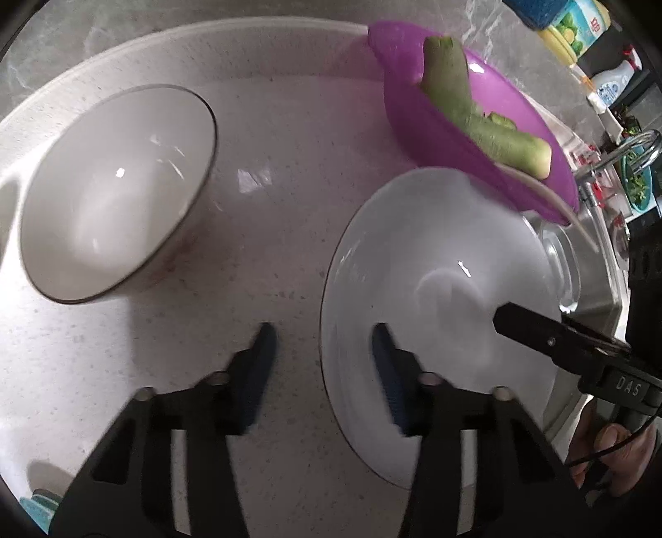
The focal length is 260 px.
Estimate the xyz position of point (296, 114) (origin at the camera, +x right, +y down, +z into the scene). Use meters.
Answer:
(-0.021, -0.123, 0.179)

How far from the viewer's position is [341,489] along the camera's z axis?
84mm

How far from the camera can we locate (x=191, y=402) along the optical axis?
63 mm

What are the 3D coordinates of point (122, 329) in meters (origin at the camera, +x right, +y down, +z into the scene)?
(-0.086, 0.026, 0.085)

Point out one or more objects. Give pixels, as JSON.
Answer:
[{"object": "smaller dark-rimmed white bowl", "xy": [116, 190]}, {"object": "purple bowl", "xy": [429, 134]}, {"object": "wide white bowl", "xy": [438, 265]}, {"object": "tap", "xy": [620, 153]}]

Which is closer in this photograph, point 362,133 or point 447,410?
point 447,410

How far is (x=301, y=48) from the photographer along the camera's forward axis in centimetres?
17.6

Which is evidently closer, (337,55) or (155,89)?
(155,89)

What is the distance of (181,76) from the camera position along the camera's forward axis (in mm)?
164

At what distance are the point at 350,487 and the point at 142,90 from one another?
9.53 inches

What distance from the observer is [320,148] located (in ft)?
0.57

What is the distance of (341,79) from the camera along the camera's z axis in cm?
20.7

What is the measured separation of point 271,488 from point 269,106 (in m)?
0.24

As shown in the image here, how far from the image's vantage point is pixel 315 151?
172 mm

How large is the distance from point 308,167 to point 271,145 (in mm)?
33

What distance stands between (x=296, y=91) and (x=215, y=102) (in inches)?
2.75

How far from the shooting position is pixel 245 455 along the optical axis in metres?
0.08
